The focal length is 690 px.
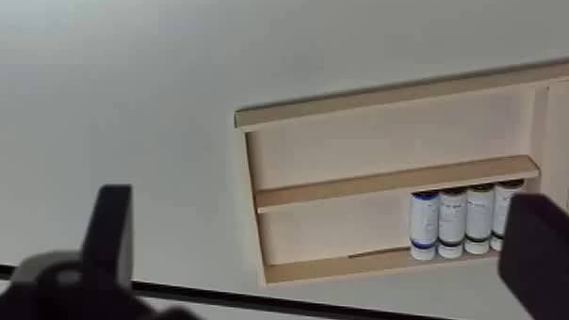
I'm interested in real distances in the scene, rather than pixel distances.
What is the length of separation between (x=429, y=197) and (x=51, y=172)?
33.4 cm

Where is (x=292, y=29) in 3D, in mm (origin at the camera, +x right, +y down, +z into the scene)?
(5, -104, 549)

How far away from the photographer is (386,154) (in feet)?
2.045

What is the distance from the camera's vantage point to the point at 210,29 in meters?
0.540

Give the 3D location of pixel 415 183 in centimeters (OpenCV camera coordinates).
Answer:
(11.2, 2.0, 62.5)

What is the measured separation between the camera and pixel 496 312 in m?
0.753

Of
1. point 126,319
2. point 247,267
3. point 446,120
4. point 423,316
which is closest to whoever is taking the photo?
point 126,319

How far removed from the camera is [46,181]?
1.964ft

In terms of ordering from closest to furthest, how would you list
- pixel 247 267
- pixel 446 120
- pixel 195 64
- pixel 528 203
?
pixel 528 203 < pixel 195 64 < pixel 446 120 < pixel 247 267

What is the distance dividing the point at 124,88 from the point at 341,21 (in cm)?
18.3

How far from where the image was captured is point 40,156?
0.584 metres

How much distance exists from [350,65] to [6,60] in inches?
11.00

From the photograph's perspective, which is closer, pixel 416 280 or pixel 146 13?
pixel 146 13

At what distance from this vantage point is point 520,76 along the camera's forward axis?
586mm

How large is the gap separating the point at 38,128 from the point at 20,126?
0.050 ft

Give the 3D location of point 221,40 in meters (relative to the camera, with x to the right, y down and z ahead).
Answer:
(-0.050, -0.095, 0.546)

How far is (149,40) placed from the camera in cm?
53.8

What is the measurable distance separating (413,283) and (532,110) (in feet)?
0.691

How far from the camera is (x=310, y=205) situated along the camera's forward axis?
25.24 inches

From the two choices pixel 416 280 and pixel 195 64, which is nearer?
pixel 195 64

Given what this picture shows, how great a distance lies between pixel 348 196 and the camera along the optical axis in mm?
625

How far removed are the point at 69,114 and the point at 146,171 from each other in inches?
3.42

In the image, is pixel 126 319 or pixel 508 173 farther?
pixel 508 173
